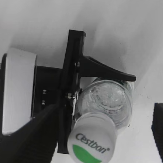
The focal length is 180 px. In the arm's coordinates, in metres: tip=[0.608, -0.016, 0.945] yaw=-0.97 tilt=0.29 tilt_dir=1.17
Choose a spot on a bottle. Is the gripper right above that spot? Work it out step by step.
Bottle: at (107, 101)
Spot straight below the gripper: (115, 92)
Error right in the image ≈ -0.007 m
Error up in the image ≈ -0.009 m
Image right, in the arm's axes = (cos(yaw), sin(yaw)) = (cos(-0.97), sin(-0.97)) = (0.565, -0.825)
Image up, in the arm's axes = (-sin(yaw), cos(yaw)) = (0.825, 0.565)
Move = error right · image right + error up · image up = -0.007 · (0.565, -0.825) + (-0.009) · (0.825, 0.565) = (-0.011, 0.001) m
Target = tip + move = (0.608, -0.016) + (-0.011, 0.001) = (0.597, -0.015) m
Distance to move = √((-0.011)² + 0.001²) = 0.011 m
Lined up (within 0.02 m)? 0.011 < 0.02, so yes
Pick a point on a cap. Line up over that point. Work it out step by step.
Cap: at (92, 144)
Spot straight below the gripper: (115, 92)
Error right in the image ≈ -0.009 m
Error up in the image ≈ -0.016 m
Image right, in the arm's axes = (cos(yaw), sin(yaw)) = (cos(-0.97), sin(-0.97)) = (0.565, -0.825)
Image up, in the arm's axes = (-sin(yaw), cos(yaw)) = (0.825, 0.565)
Move = error right · image right + error up · image up = -0.009 · (0.565, -0.825) + (-0.016) · (0.825, 0.565) = (-0.018, -0.002) m
Target = tip + move = (0.608, -0.016) + (-0.018, -0.002) = (0.590, -0.018) m
Distance to move = √((-0.018)² + (-0.002)²) = 0.018 m
Already lined up (within 0.02 m)? 0.018 < 0.02, so yes
